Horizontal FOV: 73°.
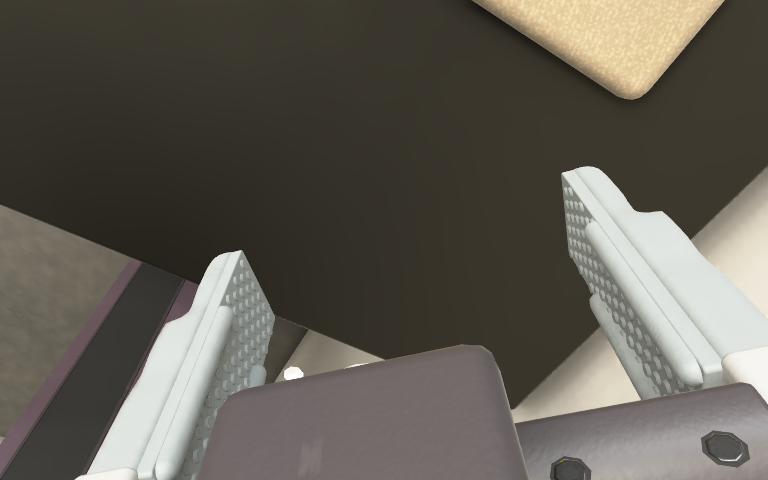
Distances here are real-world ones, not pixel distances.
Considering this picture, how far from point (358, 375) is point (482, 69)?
0.31 meters

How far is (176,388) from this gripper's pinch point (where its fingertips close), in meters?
0.07

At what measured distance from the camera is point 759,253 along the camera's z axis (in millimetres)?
400

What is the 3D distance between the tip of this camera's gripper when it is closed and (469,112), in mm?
216

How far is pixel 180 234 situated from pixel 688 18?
1.197 ft

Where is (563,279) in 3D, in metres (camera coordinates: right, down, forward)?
(0.147, 0.032, 0.425)

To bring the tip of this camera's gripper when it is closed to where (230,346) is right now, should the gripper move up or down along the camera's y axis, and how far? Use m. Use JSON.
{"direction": "down", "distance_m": 0.024}

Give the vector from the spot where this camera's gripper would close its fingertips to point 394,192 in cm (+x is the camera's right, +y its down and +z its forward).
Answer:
(0.1, -3.8, 22.2)

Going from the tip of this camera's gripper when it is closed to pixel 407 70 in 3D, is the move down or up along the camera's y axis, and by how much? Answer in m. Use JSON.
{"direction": "up", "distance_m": 0.112}

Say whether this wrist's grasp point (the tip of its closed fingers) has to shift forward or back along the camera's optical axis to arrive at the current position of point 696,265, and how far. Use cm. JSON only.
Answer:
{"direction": "back", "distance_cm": 5.8}

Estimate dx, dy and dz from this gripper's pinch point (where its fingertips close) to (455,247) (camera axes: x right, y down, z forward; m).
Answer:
(0.049, 0.003, 0.248)

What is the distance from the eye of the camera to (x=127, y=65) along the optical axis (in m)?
0.33

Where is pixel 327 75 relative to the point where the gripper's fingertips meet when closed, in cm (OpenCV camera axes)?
(-4.3, -10.9, 17.6)

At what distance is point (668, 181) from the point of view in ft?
1.24

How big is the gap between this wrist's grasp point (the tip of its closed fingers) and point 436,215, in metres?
0.24

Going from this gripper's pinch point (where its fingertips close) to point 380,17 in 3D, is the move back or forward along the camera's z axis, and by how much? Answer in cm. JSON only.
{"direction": "forward", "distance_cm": 15.8}

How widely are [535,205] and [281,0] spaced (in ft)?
0.73

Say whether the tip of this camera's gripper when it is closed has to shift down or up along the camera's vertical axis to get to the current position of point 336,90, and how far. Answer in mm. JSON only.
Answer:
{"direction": "up", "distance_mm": 101}

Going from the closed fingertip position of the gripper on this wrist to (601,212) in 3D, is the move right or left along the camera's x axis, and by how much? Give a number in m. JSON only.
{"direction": "right", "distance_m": 0.045}

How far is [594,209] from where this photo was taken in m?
0.12
